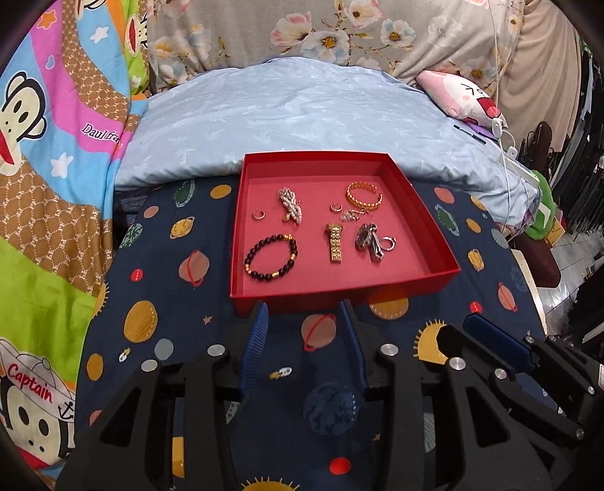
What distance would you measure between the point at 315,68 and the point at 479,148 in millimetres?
721

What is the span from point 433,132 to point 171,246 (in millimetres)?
687

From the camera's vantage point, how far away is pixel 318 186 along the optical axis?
1.192 feet

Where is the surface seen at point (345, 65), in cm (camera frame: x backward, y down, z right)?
(-84.2, -84.9, 20.5)

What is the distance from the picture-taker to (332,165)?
36.8cm

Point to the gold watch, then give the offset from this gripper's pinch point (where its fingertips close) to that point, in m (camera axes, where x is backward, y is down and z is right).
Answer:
(334, 244), offset (-0.153, -0.036, 0.040)

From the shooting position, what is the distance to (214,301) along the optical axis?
0.774ft

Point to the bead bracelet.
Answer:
(269, 257)

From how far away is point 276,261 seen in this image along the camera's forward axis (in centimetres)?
27.1

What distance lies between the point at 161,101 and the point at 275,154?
622 millimetres

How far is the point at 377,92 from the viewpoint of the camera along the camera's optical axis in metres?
0.71

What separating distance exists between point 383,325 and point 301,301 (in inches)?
3.71

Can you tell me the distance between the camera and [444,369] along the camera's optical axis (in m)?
0.06

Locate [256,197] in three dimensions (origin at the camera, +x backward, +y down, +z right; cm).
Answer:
(-33.9, -7.2, -6.8)

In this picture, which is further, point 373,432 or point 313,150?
point 313,150

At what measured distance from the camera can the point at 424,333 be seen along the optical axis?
0.715ft

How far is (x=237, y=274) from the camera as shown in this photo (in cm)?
23.7

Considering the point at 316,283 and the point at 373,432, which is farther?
the point at 316,283

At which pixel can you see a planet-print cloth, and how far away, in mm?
[159, 286], 241 mm

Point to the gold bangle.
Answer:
(364,196)

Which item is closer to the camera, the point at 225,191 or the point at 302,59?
the point at 225,191

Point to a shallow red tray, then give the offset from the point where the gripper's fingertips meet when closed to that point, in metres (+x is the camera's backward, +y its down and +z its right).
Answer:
[435, 230], offset (-0.126, -0.054, 0.166)
